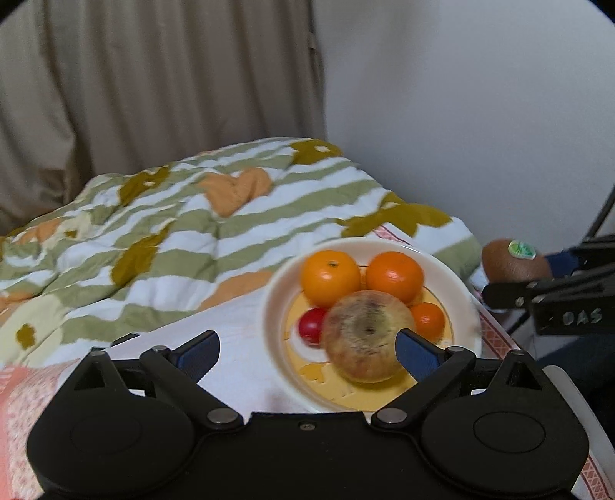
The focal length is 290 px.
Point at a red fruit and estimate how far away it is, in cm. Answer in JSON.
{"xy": [311, 325], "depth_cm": 24.1}
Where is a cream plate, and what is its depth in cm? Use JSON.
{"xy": [459, 296], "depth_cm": 25.3}
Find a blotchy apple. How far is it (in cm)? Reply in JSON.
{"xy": [363, 337], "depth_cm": 19.4}
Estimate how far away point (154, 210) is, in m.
0.767
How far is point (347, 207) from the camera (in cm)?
72.1
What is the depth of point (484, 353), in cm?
23.4
